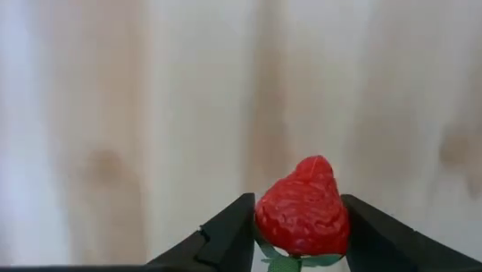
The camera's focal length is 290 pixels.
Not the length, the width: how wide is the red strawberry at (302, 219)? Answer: approximately 2.7 cm
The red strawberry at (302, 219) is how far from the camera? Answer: approximately 8.6 cm
